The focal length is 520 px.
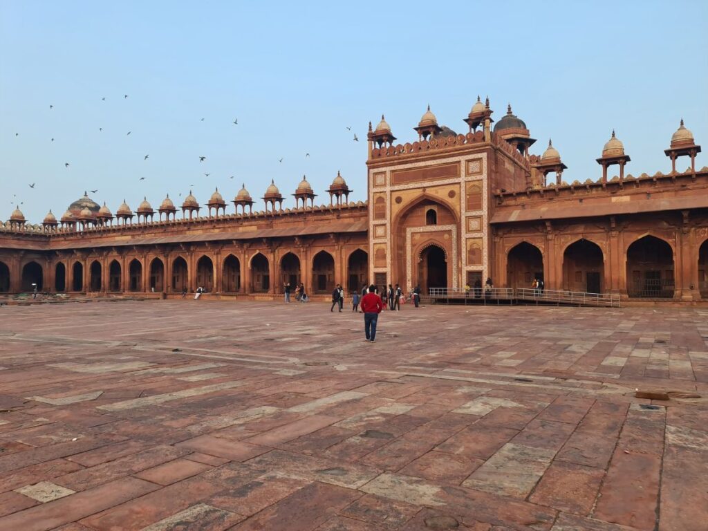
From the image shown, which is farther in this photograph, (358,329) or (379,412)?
(358,329)

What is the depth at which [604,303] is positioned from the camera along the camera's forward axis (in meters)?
25.1

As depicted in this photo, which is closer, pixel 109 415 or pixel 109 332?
pixel 109 415

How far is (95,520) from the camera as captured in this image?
2.93 m

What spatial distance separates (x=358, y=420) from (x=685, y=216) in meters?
25.6

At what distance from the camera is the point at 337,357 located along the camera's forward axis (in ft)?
30.6

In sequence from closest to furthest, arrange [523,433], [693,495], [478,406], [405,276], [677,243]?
[693,495] < [523,433] < [478,406] < [677,243] < [405,276]

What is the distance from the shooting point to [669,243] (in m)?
25.8

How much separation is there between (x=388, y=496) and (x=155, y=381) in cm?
468

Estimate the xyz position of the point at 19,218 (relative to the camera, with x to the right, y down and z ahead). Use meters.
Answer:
(-35.56, -5.04, 55.16)

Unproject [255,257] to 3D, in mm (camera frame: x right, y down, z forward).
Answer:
(-8337, -673, 43875)

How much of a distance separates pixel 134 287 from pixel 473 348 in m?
48.3

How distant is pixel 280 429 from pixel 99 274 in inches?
2218

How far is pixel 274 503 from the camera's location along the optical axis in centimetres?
317

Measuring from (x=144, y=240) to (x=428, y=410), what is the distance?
45527 millimetres

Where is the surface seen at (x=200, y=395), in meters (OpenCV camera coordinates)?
(-1.80, 1.54, 6.11)

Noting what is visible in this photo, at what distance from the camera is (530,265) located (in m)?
31.6

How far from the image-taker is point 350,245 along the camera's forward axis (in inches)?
1414

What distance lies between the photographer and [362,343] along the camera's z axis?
1123 cm

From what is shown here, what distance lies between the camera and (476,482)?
3.51 m

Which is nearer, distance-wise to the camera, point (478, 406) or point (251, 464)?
point (251, 464)

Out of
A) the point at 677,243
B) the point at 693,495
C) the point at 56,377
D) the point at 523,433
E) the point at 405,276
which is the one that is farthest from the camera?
the point at 405,276

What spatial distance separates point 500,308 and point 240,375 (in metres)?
19.2
